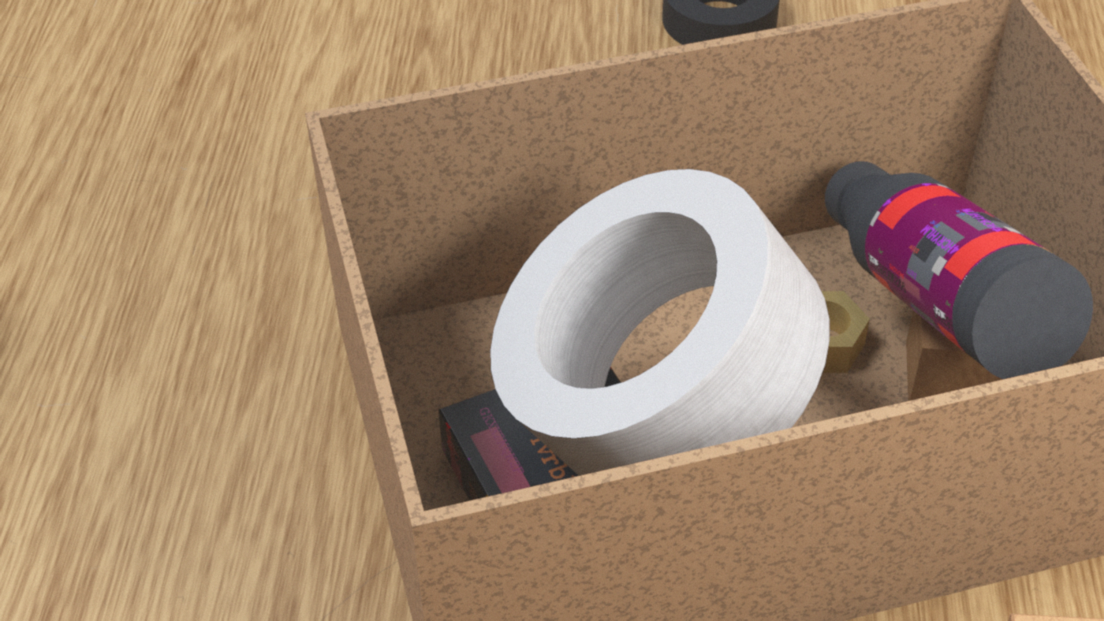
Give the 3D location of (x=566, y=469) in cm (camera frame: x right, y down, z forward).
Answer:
(0.6, 6.0, 59.3)

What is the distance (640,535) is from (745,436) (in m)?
0.06

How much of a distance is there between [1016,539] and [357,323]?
0.25 metres

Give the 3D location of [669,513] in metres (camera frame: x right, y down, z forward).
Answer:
(0.037, 0.065, 0.499)

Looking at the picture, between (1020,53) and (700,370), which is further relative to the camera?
(1020,53)

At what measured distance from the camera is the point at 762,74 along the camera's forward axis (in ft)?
2.11

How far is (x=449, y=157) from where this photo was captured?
62.9cm

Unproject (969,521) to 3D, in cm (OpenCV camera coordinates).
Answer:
(14.8, 7.5, 55.4)

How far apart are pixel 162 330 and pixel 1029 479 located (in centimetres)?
36.9

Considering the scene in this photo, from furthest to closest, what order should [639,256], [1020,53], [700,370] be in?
[1020,53] > [639,256] > [700,370]

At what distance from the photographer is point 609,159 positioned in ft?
2.14

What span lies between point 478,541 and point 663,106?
23.2 centimetres

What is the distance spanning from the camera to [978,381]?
2.073 ft

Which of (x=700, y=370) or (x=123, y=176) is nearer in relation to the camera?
(x=700, y=370)

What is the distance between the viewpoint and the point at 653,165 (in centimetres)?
66.3

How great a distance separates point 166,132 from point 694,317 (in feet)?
0.94

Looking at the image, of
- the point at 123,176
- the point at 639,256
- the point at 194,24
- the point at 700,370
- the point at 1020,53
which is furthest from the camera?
the point at 194,24

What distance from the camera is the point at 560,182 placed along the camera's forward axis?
655 millimetres

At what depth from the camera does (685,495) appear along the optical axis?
1.621 feet

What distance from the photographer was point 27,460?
2.090 feet

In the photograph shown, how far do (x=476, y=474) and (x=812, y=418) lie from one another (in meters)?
0.15

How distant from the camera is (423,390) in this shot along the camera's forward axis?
2.154ft
